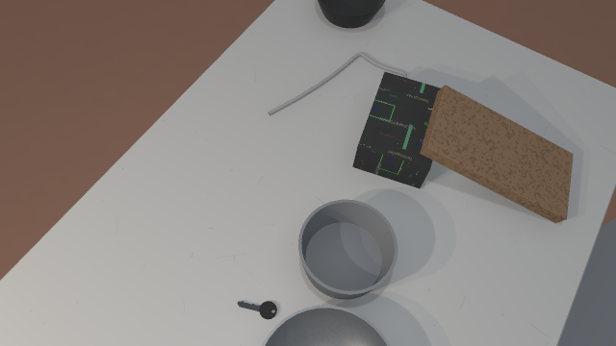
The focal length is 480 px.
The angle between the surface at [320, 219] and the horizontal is 82°.
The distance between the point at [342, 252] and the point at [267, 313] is 11 centimeters.
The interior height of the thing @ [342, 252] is 5 centimeters.
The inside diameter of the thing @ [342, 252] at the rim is 10 centimeters.
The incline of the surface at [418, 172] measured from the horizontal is 90°.
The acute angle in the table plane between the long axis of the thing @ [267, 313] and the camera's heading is 90°.
